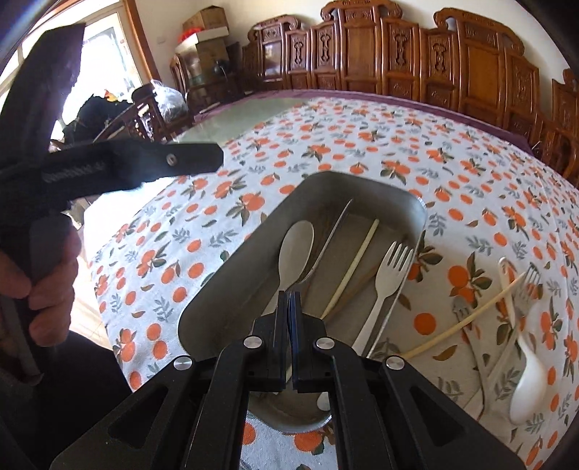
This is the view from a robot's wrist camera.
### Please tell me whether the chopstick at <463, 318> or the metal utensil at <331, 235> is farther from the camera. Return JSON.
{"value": "metal utensil"}

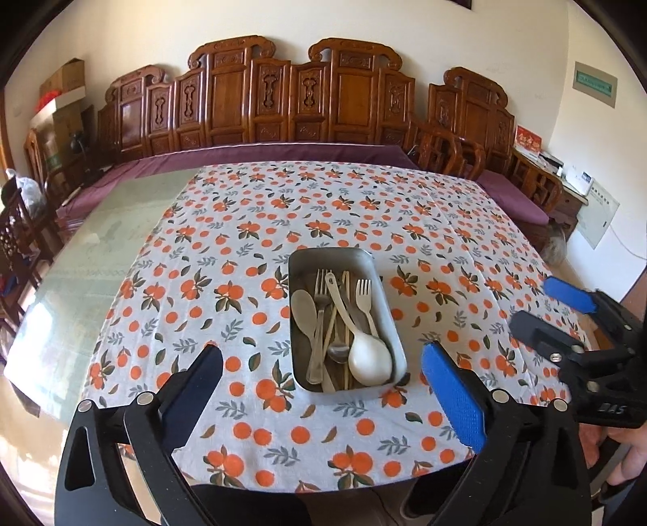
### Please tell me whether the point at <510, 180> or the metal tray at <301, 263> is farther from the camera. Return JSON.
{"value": "point at <510, 180>"}

